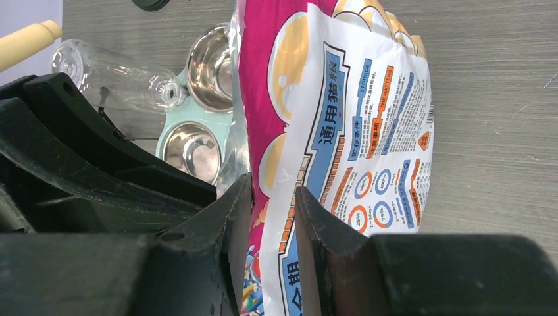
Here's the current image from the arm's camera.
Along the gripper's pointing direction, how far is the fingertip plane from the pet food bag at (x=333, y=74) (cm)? 5.3 cm
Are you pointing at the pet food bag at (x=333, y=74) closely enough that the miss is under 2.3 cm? no
